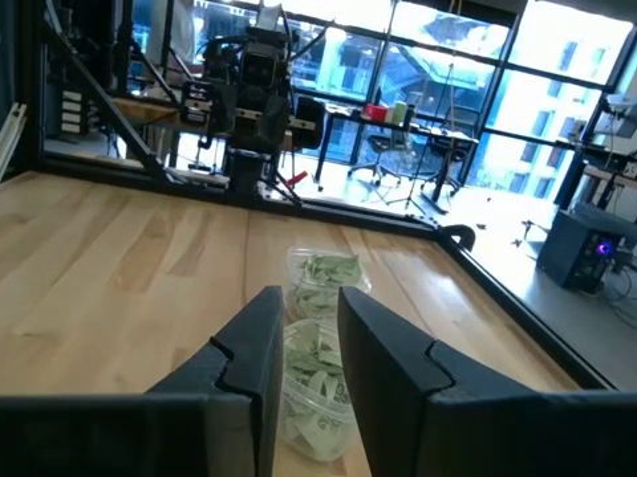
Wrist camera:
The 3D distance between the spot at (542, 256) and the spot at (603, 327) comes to 0.87 m.
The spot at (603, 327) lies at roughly 2.77 m from the camera.
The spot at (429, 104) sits 4.22 m from the camera.
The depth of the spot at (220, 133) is 0.55 m.
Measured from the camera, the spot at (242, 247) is 0.59 m away.
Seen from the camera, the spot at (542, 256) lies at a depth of 3.54 m.
